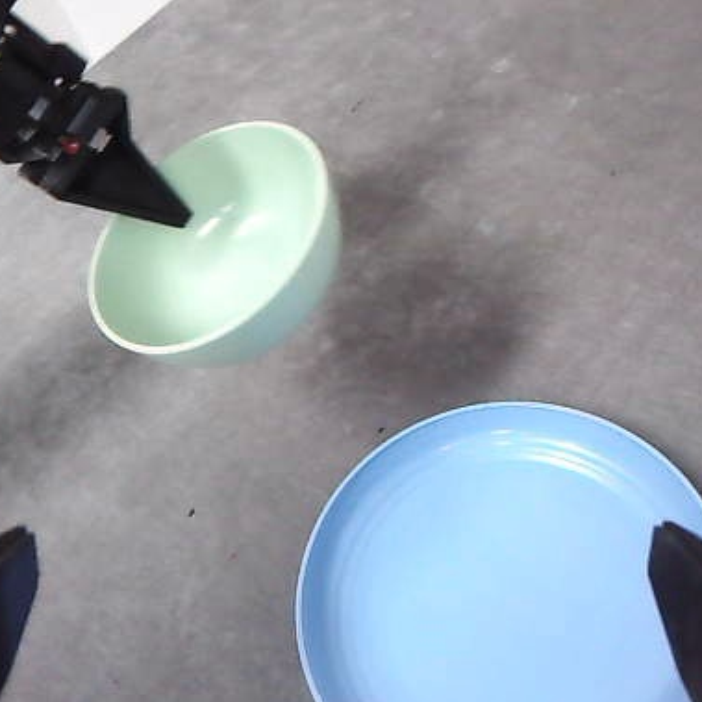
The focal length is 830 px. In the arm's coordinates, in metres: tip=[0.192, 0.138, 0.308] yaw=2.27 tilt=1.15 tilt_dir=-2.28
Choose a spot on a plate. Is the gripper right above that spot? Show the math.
Plate: at (504, 597)
Spot straight below the gripper: below the picture
Error right in the picture ~ -0.011 m
Error up in the picture ~ 0.125 m
Picture right, in the arm's axes = (cos(yaw), sin(yaw)) = (cos(2.27), sin(2.27)) = (-0.644, 0.765)
Picture up, in the arm's axes = (-sin(yaw), cos(yaw)) = (-0.765, -0.644)
Move = error right * picture right + error up * picture up = -0.011 * (-0.644, 0.765) + 0.125 * (-0.765, -0.644) = (-0.089, -0.089) m
New position = tip + move = (0.192, 0.138) + (-0.089, -0.089) = (0.103, 0.049) m
Distance to move = sqrt((-0.089)**2 + (-0.089)**2) = 0.126 m
Lined up (within 0.02 m)? 0.126 >= 0.02, so no
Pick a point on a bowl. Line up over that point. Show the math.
Bowl: at (221, 247)
Spot straight below the gripper: below the picture
Error right in the picture ~ -0.131 m
Error up in the picture ~ 0.306 m
Picture right, in the arm's axes = (cos(yaw), sin(yaw)) = (cos(2.27), sin(2.27)) = (-0.644, 0.765)
Picture up, in the arm's axes = (-sin(yaw), cos(yaw)) = (-0.765, -0.644)
Move = error right * picture right + error up * picture up = -0.131 * (-0.644, 0.765) + 0.306 * (-0.765, -0.644) = (-0.150, -0.297) m
New position = tip + move = (0.192, 0.138) + (-0.150, -0.297) = (0.042, -0.159) m
Distance to move = sqrt((-0.150)**2 + (-0.297)**2) = 0.333 m
Lined up before moving (within 0.02 m)? 0.333 >= 0.02, so no
